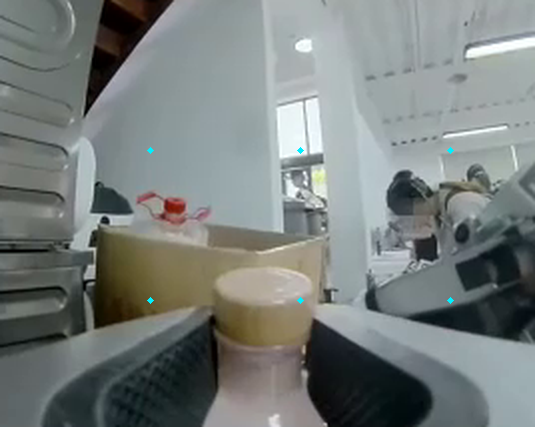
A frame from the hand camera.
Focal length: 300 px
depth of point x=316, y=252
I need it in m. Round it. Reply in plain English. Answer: About 1.0 m.
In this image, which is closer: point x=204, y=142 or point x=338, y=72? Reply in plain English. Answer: Point x=204, y=142 sits closer.
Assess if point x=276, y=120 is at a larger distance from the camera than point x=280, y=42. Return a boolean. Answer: false
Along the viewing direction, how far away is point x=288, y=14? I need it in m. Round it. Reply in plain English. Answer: Somewhere near 1.9 m.
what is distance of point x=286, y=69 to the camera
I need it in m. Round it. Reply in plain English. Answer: Estimated at 3.0 m.
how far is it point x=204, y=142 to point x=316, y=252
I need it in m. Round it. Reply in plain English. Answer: 0.8 m or so.
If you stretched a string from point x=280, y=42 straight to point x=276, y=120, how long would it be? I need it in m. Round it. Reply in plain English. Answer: I'd say 1.7 m.
